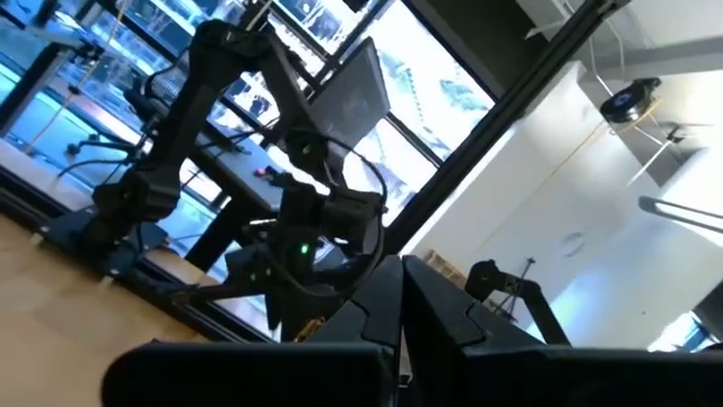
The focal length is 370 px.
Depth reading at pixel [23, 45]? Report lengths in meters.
roughly 2.61 m
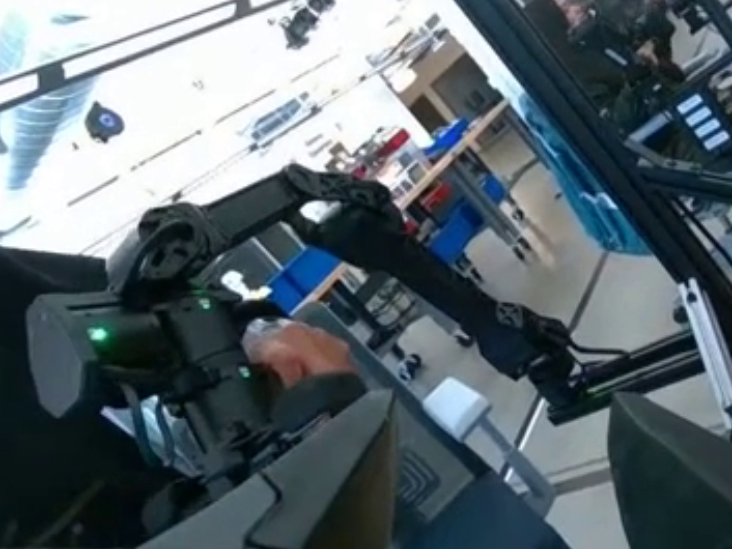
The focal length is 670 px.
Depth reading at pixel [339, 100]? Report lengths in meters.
roughly 5.08 m
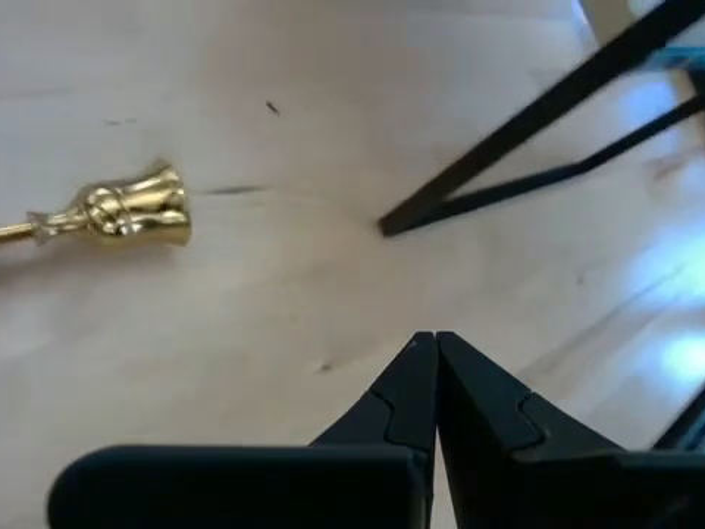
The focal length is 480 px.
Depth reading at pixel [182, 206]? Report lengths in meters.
roughly 0.18 m
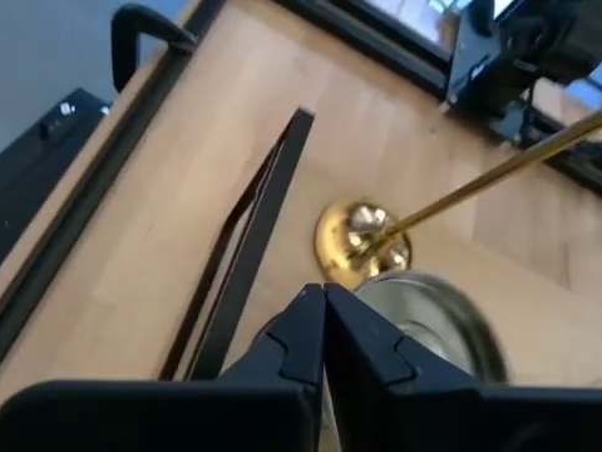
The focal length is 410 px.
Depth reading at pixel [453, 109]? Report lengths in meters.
roughly 0.56 m
